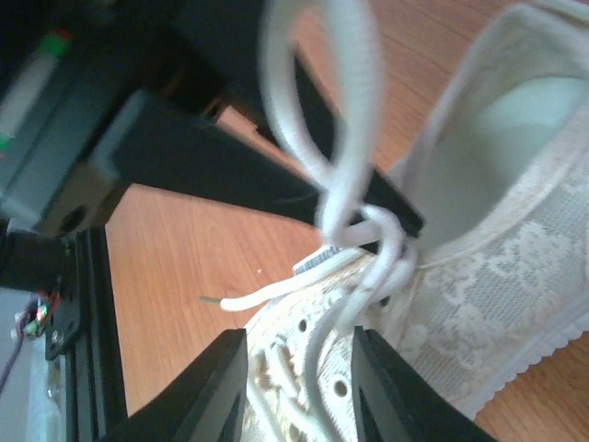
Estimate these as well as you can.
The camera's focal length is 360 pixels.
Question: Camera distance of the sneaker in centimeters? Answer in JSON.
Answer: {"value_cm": 11.3}

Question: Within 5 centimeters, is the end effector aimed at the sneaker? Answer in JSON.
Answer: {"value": false}

